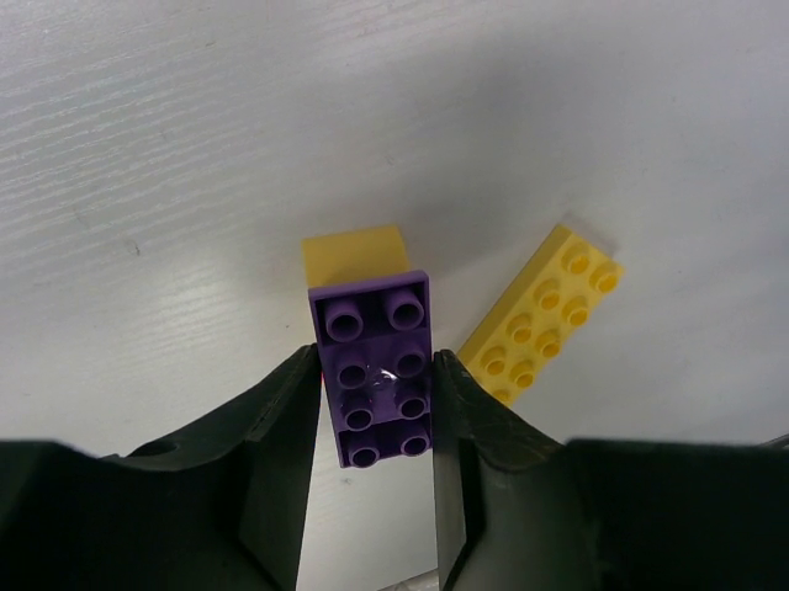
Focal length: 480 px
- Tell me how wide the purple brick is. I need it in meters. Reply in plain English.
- 0.030 meters
